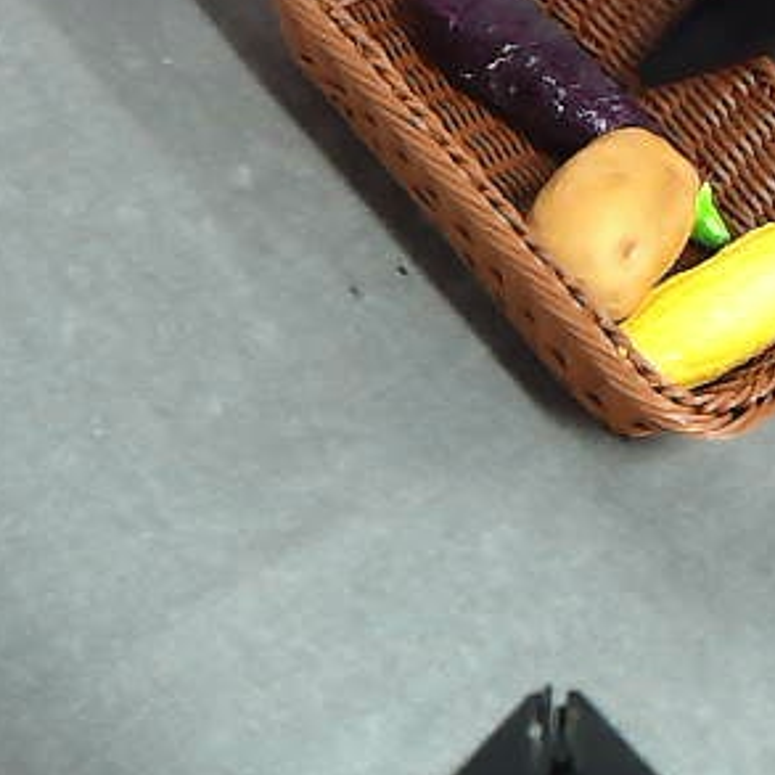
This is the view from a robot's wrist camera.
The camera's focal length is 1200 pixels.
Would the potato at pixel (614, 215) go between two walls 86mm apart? Yep
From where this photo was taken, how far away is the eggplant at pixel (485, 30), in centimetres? 51.1cm
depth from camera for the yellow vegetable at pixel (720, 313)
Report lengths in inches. 18.2in
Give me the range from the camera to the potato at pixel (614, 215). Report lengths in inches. 17.7in
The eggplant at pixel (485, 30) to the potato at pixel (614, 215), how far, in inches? 4.8in
